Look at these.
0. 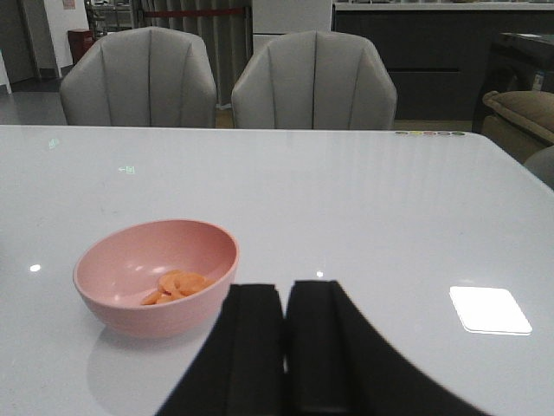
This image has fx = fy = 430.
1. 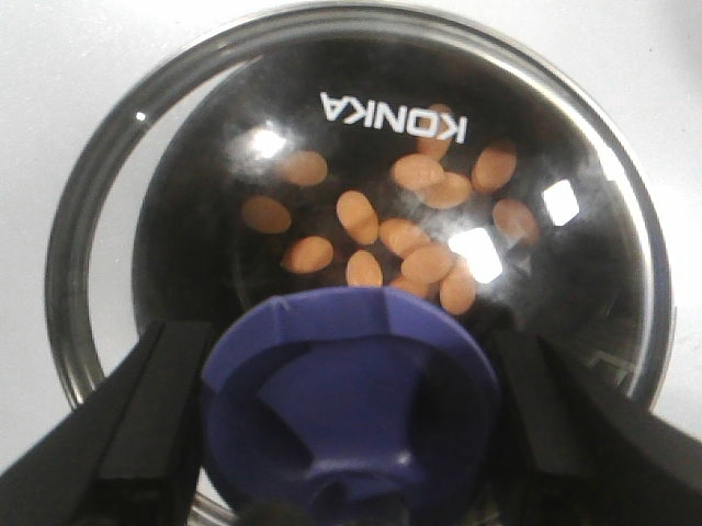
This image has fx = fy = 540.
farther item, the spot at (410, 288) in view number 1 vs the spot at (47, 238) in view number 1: The spot at (47, 238) in view number 1.
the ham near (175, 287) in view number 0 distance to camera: 401 mm.
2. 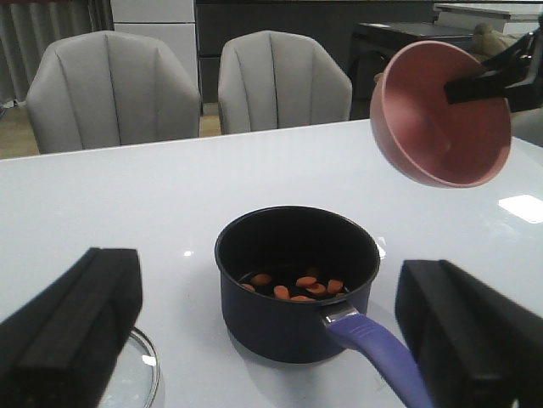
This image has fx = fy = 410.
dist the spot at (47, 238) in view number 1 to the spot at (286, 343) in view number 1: 239 mm.
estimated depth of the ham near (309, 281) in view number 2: 507 mm.
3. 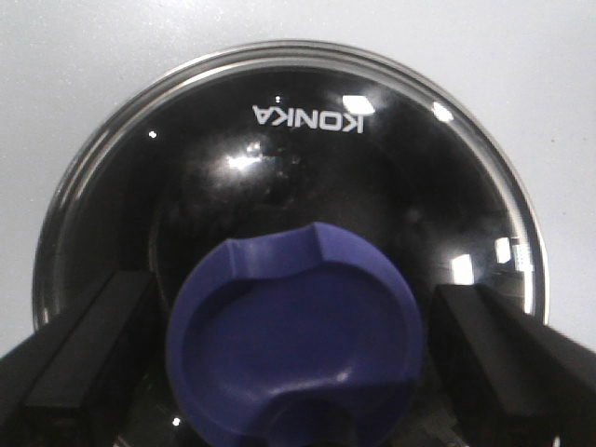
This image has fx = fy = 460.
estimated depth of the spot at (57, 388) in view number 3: 77 mm.
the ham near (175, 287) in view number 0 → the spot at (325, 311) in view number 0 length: 313 mm.
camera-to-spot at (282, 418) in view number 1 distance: 93 mm.
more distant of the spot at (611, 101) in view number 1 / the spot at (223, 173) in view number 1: The spot at (611, 101) in view number 1.
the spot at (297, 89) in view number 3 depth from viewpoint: 142 mm.
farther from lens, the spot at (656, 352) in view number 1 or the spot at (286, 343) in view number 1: The spot at (656, 352) in view number 1.
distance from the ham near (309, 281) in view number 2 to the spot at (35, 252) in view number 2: 367 mm.
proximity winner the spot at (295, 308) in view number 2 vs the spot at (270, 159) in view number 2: The spot at (295, 308) in view number 2.
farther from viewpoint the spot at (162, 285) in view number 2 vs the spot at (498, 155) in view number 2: The spot at (162, 285) in view number 2.
